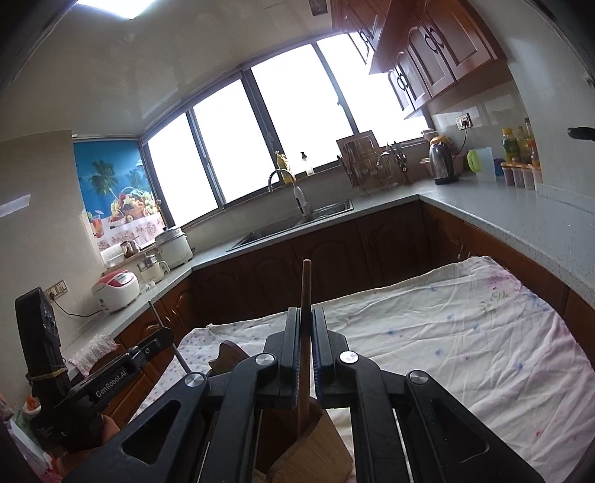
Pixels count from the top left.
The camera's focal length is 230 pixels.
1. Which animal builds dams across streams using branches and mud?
The beaver
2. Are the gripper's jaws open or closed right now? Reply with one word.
Closed
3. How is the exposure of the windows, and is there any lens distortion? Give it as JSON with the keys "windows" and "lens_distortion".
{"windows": "overexposed", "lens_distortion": true}
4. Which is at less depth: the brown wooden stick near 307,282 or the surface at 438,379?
the brown wooden stick near 307,282
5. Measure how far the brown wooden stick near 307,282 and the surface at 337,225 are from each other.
3.4 ft
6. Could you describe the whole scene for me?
This is a kitchen with dark reddish-brown wooden cabinets and a pale countertop running around the room beneath a row of bright windows. A sink, a kettle, a rice cooker and other kitchen items sit along the counter, and a white patterned cloth covers a surface in the middle. In the foreground, black gripper jaws hold an upright wooden stick above a wooden container, with another black device at the left.
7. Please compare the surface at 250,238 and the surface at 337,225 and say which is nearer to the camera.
the surface at 337,225
